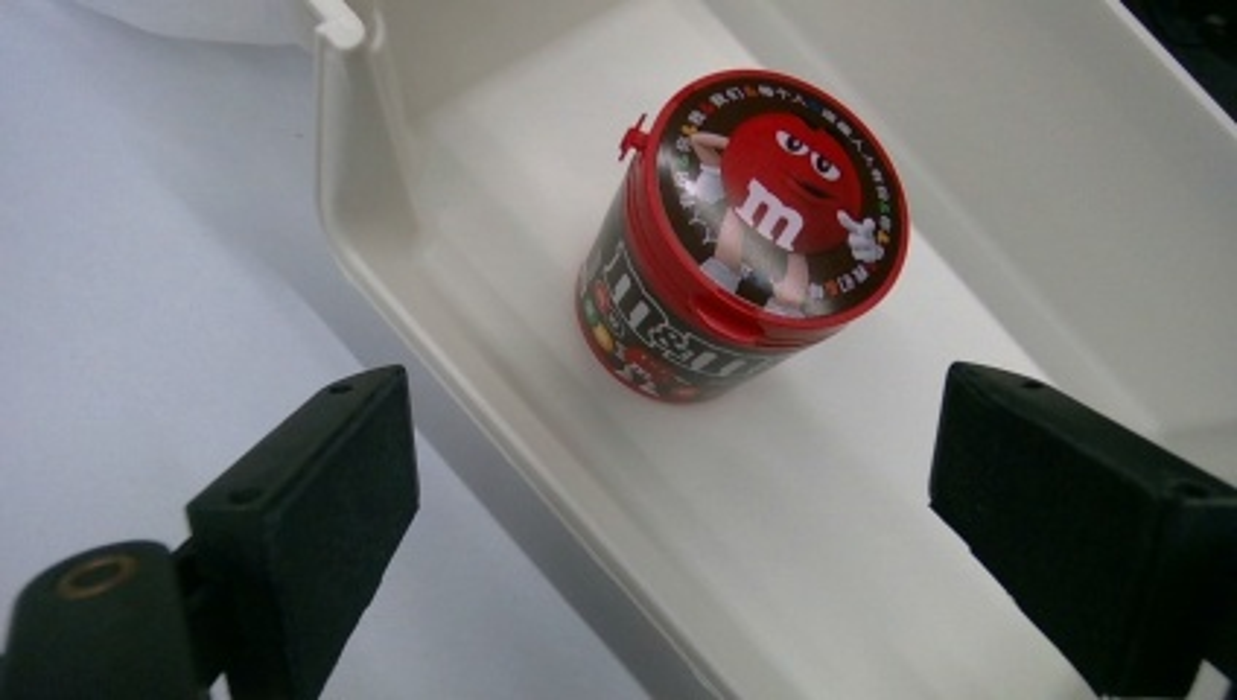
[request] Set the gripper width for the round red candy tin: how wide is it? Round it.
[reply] 0.06 m
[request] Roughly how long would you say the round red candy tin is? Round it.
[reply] 0.09 m
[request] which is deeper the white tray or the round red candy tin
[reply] the white tray
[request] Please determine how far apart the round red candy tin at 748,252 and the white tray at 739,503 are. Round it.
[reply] 0.10 m
